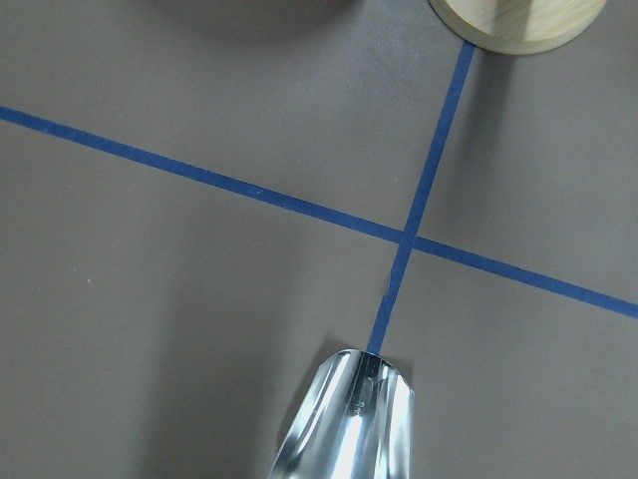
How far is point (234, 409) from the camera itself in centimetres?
34.3

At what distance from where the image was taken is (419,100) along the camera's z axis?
0.35 m

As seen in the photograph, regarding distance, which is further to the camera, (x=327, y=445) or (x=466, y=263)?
(x=466, y=263)

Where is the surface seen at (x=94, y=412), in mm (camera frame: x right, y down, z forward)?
(-168, 130, 342)

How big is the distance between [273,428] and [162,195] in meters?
0.19

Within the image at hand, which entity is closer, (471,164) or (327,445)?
(327,445)

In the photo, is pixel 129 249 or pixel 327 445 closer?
pixel 327 445

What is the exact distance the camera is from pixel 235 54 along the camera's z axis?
35.2cm

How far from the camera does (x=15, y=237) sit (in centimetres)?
34.7

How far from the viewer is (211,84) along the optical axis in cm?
35.1

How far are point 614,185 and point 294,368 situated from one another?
0.28m

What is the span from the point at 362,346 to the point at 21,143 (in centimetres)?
30.1

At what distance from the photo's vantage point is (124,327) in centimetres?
34.5

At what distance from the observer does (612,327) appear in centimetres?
34.4

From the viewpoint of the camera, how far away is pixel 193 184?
0.35 meters

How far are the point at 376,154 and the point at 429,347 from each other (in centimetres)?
15.0

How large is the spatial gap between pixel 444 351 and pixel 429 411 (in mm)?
46

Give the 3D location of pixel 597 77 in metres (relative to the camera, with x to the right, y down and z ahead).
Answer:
(0.212, -0.123, 0.351)

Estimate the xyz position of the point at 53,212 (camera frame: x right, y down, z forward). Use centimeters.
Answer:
(-20.2, -2.0, 34.8)

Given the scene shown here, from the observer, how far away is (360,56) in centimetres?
35.2

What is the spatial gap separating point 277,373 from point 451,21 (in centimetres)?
29.5
